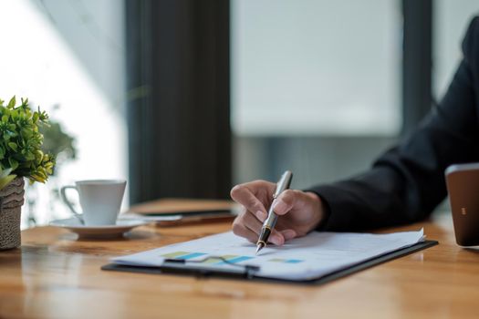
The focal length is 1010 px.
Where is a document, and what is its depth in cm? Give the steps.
Pixel: (278, 257)
Endpoints: (111, 260), (423, 238)
Size in the image = √((423 − 111)² + (260 − 238)²) = 313 px
Actual size ≈ 32.6 cm
Depth = focal length × actual size / size in the image = 1010 × 32.6 / 313 = 105.2 cm
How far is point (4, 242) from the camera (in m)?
1.136
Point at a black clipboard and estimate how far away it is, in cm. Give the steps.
Pixel: (252, 276)
Endpoints: (101, 268), (435, 243)
Size in the image = √((435 − 101)² + (268 − 243)²) = 335 px
Actual size ≈ 32.5 cm
Depth = focal length × actual size / size in the image = 1010 × 32.5 / 335 = 98.0 cm
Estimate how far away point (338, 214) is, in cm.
126.5
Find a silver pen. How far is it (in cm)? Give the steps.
Pixel: (272, 213)
Endpoints: (257, 253), (288, 170)
Size in the image = √((288 − 257)² + (253 − 170)²) = 89 px
Actual size ≈ 9.8 cm
Depth = focal length × actual size / size in the image = 1010 × 9.8 / 89 = 111.2 cm
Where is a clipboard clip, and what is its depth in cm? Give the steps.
Pixel: (205, 272)
Endpoints: (165, 259), (259, 269)
Size in the image = √((259 − 165)² + (269 − 259)²) = 95 px
Actual size ≈ 9.0 cm
Depth = focal length × actual size / size in the image = 1010 × 9.0 / 95 = 95.7 cm
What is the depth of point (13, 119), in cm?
110.9
